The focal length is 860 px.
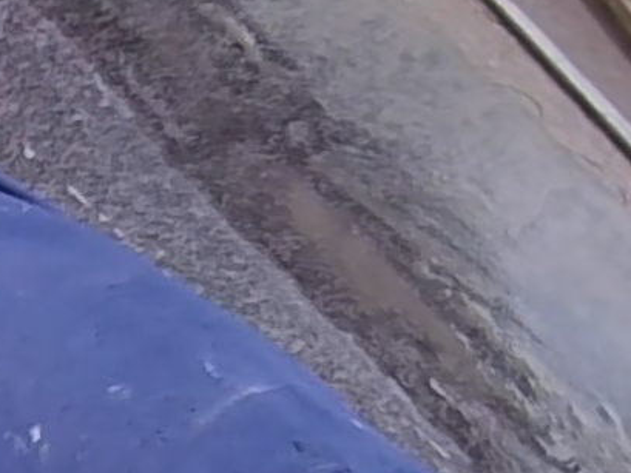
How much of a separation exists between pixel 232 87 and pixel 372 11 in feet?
0.261

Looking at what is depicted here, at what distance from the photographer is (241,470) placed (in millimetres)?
170

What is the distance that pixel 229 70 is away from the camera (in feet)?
1.409

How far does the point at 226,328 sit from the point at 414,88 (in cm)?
26.6

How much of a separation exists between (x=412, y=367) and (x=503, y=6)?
35.2 cm

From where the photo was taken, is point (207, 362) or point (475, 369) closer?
point (207, 362)

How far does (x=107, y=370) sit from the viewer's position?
0.187 meters

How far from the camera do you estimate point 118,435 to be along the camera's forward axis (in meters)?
0.180

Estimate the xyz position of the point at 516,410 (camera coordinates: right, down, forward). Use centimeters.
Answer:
(10.0, 8.9, 44.5)

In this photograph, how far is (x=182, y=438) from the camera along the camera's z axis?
0.577ft

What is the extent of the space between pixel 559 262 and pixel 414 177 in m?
0.086

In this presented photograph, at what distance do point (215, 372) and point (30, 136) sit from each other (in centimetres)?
26.1

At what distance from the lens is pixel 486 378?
444mm

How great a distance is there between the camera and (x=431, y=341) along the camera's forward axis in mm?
441

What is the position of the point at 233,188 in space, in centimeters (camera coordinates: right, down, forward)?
(-4.2, -2.3, 42.7)

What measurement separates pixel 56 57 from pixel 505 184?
0.753ft

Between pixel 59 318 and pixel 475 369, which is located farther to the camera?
pixel 475 369

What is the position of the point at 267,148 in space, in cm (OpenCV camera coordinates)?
(-2.5, -4.3, 43.2)

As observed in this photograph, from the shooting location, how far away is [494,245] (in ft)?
1.455

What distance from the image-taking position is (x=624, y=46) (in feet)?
2.296
